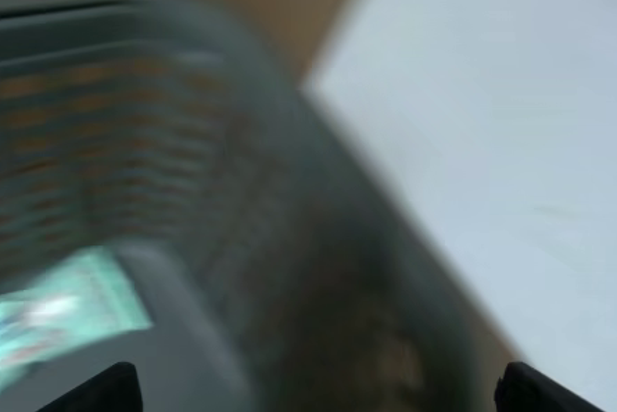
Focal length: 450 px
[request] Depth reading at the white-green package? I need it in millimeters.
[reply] Around 335 millimetres.
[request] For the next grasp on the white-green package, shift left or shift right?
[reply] Left.
